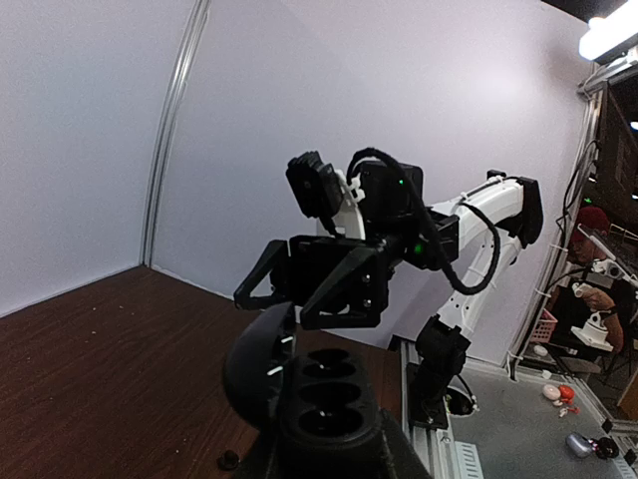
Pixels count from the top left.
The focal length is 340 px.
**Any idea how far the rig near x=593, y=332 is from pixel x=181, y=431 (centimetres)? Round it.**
138 cm

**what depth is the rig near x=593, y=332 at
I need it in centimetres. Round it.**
100 cm

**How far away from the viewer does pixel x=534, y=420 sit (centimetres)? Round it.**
53 cm

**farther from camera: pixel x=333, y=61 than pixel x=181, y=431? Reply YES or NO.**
YES

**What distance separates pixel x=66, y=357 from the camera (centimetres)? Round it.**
39 cm

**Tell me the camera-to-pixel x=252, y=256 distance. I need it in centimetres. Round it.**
82 cm

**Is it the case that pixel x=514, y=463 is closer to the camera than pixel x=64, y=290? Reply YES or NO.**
YES

